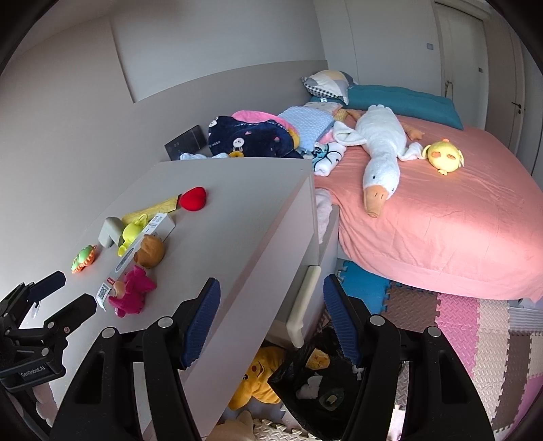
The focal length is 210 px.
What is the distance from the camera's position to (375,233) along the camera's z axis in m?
0.724

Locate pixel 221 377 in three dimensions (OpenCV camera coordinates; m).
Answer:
(-0.065, 0.191, 0.211)

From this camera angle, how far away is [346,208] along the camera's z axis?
28.66 inches

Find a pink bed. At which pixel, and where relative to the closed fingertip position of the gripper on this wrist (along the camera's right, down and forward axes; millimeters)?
(441, 210), offset (614, -100, 442)

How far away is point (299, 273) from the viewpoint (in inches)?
22.61

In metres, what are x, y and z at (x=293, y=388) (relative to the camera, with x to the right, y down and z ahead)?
(0.077, 0.599, 0.605)

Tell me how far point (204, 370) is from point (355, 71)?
3.024 metres

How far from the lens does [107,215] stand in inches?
16.15

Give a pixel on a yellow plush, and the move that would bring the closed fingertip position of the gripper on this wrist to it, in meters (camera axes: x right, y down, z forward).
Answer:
(261, 383), offset (-0.041, 0.561, 0.508)

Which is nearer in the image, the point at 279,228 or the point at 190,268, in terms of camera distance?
the point at 190,268

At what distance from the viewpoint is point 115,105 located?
379 mm

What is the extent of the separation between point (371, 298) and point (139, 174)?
1.067 m

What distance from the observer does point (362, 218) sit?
0.711m

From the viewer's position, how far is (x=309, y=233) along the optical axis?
44.0 centimetres

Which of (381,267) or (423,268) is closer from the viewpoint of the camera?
(423,268)

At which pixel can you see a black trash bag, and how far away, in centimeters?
(316, 390), 60.2 centimeters

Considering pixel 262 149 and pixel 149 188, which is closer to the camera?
pixel 149 188

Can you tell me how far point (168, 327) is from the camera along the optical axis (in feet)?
0.229

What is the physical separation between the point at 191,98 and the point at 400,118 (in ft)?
4.850

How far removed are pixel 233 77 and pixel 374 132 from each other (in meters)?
0.695
